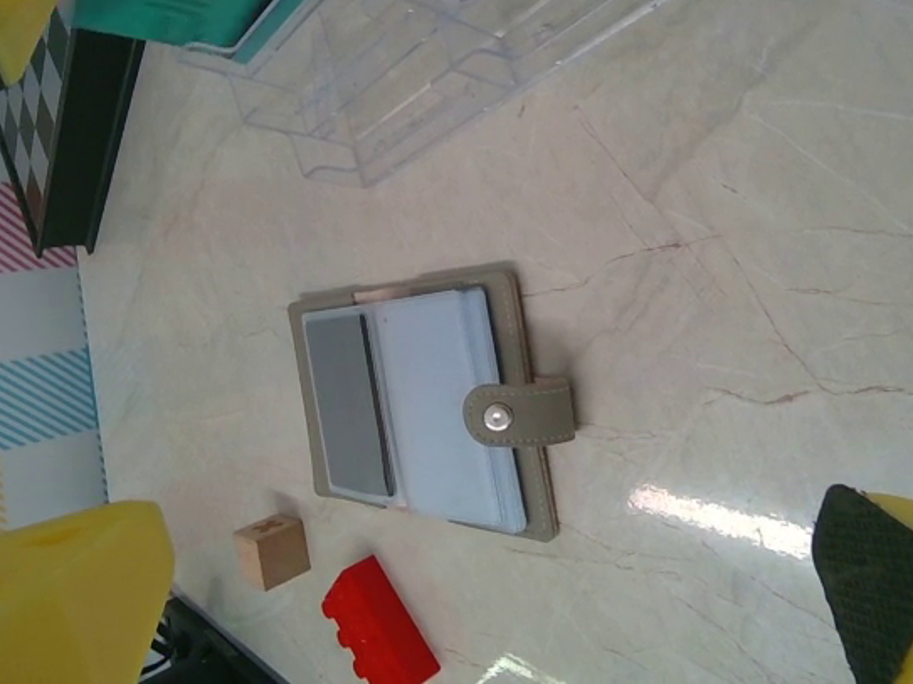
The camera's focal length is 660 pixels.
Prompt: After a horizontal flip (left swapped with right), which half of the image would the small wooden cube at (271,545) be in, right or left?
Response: right

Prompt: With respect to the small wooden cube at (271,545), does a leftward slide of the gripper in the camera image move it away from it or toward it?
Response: toward it

